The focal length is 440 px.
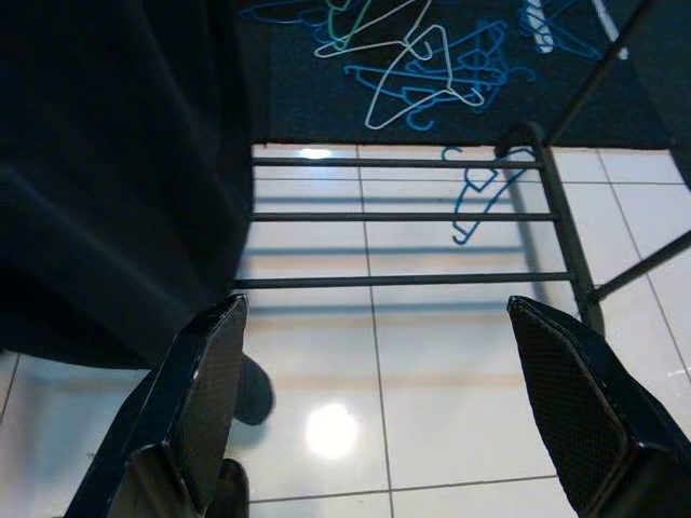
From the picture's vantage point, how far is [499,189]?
0.94 m

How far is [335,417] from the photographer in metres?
0.70

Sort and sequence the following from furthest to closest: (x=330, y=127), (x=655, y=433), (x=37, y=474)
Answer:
(x=330, y=127) → (x=37, y=474) → (x=655, y=433)

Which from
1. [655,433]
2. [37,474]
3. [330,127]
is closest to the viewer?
[655,433]

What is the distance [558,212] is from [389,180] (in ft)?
1.10

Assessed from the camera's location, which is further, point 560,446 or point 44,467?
point 44,467

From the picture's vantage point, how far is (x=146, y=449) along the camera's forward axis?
2.55 inches

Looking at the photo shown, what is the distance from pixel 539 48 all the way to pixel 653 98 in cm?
31.4

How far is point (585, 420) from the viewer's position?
0.08m

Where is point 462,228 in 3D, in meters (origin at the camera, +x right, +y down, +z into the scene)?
(0.233, -0.053, 0.882)

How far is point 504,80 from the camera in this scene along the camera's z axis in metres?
1.07

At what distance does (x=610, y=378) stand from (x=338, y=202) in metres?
0.82

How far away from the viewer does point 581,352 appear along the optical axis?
0.08 metres

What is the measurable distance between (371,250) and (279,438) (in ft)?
1.21

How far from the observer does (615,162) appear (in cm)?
100.7

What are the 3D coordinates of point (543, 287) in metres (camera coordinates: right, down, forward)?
(0.377, 0.063, 0.839)

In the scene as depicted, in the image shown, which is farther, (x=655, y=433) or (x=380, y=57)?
(x=380, y=57)

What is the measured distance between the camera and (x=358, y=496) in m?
0.65

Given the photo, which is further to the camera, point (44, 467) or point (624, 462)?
point (44, 467)

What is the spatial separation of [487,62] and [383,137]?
1.244ft

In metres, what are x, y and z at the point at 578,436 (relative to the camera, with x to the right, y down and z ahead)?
(0.043, 0.033, 0.080)

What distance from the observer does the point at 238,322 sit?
0.10 metres

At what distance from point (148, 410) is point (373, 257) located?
0.77 metres
